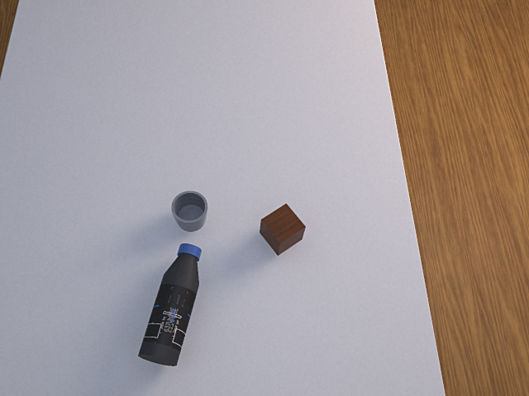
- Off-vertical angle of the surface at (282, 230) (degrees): 90°
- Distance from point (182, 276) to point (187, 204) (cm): 12.6 cm
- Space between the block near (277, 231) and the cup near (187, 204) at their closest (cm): 7.4 cm
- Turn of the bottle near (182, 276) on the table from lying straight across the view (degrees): 78°
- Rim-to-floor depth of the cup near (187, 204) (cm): 3.0 cm
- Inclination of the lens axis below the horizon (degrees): 62°
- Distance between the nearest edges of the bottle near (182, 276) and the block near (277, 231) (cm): 8.7 cm
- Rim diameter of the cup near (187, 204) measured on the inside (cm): 4.2 cm
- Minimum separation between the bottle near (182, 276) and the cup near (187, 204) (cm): 2.9 cm
